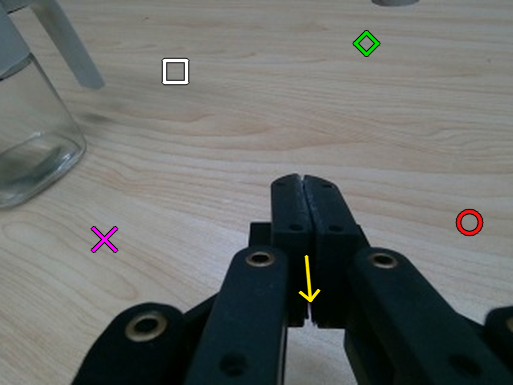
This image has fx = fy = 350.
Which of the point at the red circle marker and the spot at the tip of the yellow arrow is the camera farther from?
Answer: the point at the red circle marker
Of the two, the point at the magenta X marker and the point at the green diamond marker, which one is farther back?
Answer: the point at the green diamond marker
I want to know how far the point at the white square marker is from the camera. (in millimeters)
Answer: approximately 317 mm
